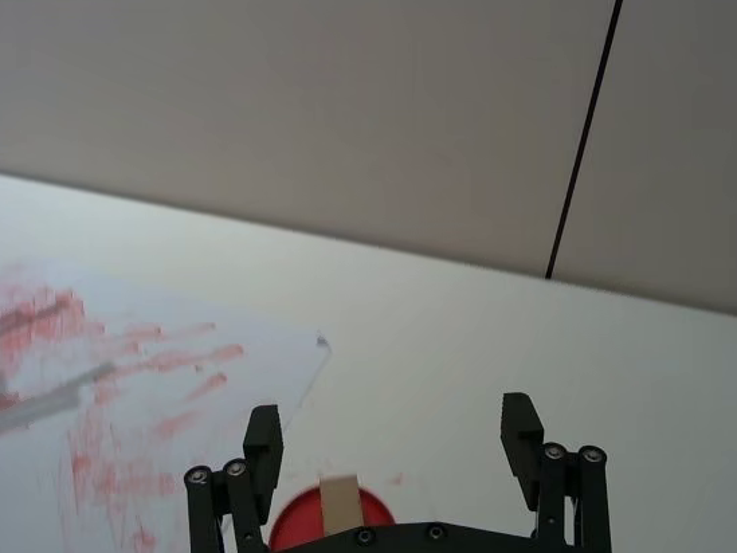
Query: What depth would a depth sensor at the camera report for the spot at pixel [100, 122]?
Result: Somewhere near 529 mm.
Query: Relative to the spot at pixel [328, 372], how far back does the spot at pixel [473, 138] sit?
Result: Estimated 64 mm.
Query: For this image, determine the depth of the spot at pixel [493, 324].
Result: The depth is 406 mm.
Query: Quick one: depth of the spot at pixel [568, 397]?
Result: Close to 354 mm.
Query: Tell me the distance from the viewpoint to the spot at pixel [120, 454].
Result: Roughly 314 mm.
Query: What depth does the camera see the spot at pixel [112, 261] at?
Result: Approximately 447 mm.
